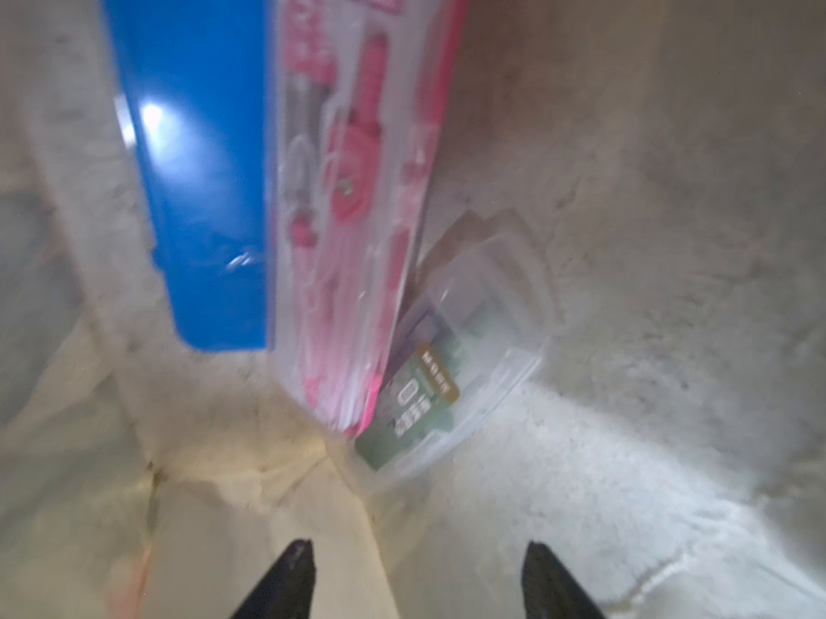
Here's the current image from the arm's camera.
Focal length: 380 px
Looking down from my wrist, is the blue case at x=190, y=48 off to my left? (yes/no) Yes.
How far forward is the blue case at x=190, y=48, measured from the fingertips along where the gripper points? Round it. 7 centimeters.
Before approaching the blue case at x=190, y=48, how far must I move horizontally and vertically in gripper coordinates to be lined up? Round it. Left: 7 centimeters / up: 11 centimeters.
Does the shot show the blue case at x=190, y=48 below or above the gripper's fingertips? Above.
